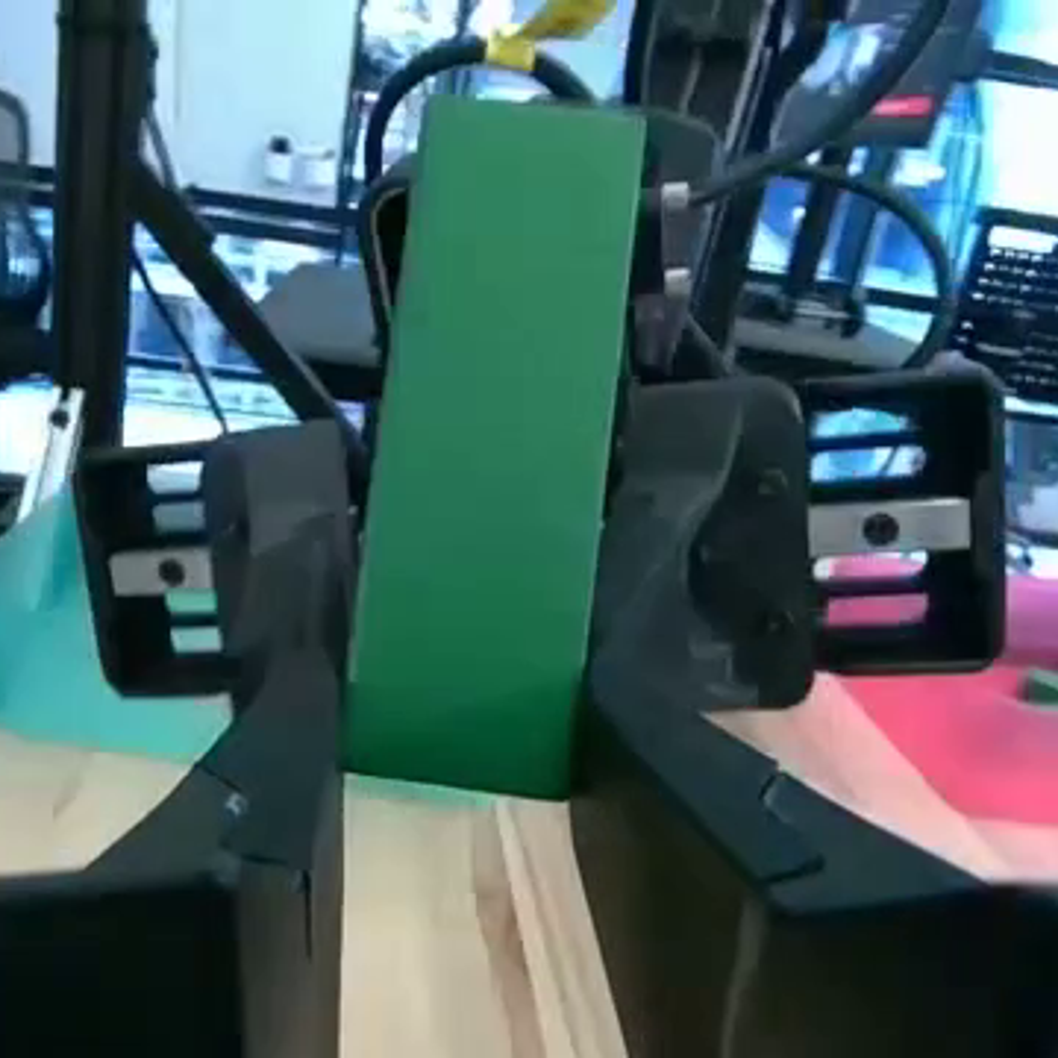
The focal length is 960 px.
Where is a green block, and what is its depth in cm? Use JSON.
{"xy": [530, 171], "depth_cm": 10.1}
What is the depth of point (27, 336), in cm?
235.4
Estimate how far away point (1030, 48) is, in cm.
299.8
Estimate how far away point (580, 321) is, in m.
0.099
